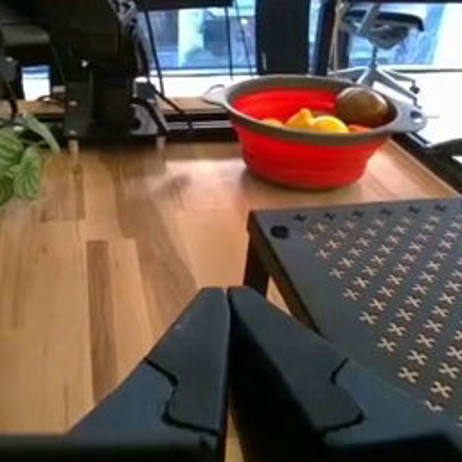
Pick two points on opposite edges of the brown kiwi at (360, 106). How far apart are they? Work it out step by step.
True span ≈ 6.1 cm
Edge pixels: (337, 102), (390, 111)
Apparent span = √((390 - 337)² + (111 - 102)²) = 54 px
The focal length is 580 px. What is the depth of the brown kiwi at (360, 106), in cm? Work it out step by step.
Distance from the camera = focal length · true span / apparent span = 580 · 6.1 / 54 = 65.5 cm
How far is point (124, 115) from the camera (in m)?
0.73
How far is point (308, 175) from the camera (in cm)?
61.7
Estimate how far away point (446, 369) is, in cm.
20.8
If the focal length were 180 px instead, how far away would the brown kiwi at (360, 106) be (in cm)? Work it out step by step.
Distance from the camera = focal length · true span / apparent span = 180 · 6.1 / 54 = 20.3 cm
